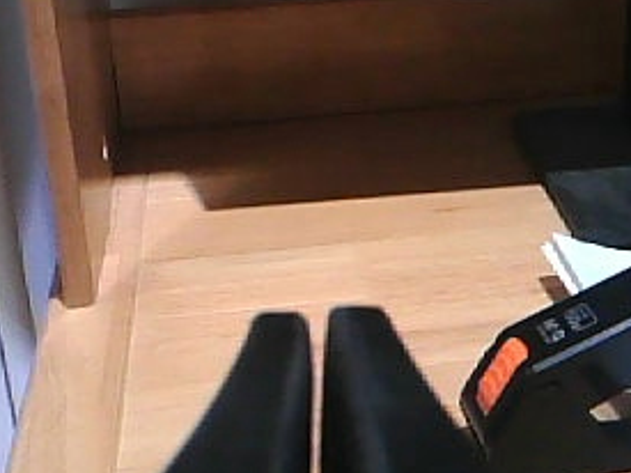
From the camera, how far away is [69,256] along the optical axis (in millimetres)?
544

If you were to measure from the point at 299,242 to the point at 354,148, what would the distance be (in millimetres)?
116

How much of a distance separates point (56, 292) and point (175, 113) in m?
0.210

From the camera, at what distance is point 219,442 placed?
9.1cm

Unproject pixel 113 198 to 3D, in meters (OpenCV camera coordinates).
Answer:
(-0.118, -0.022, 0.658)

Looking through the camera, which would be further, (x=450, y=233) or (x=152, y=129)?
(x=152, y=129)

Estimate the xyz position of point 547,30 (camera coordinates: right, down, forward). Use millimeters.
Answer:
(150, -133, 732)

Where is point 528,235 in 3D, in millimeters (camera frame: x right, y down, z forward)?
(110, 0, 597)

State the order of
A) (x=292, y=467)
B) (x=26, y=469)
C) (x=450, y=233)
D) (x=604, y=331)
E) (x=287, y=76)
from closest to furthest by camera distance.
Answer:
(x=292, y=467), (x=604, y=331), (x=26, y=469), (x=450, y=233), (x=287, y=76)

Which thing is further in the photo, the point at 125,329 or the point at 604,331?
the point at 125,329

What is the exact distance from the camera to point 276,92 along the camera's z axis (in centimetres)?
73.8

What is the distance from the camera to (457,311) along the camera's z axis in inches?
21.27

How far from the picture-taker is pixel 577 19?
730mm

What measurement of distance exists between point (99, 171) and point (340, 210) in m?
0.133

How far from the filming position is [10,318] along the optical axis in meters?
0.679

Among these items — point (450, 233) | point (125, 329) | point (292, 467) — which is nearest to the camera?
point (292, 467)

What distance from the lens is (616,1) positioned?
725 millimetres

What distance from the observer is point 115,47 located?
712 mm

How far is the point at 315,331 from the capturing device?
0.486 metres

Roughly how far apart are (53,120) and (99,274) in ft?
0.331

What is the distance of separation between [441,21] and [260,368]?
0.645 meters

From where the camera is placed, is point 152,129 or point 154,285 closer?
point 154,285

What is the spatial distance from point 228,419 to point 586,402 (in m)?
0.355
